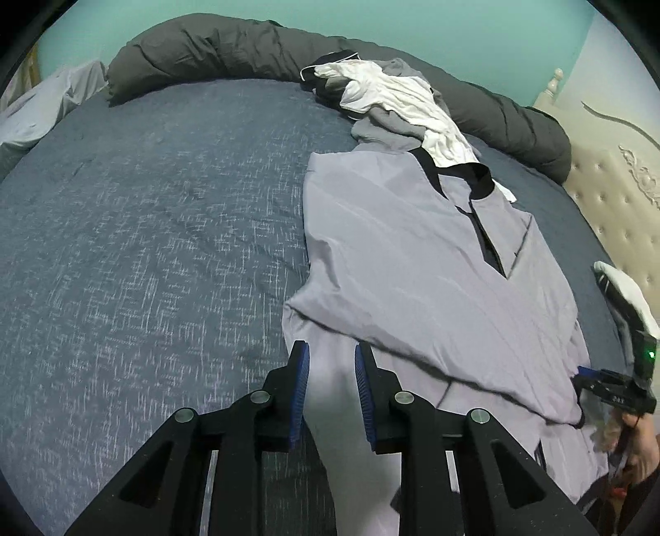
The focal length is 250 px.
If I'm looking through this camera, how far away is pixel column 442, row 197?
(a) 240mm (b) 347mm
b
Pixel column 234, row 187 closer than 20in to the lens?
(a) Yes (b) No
a
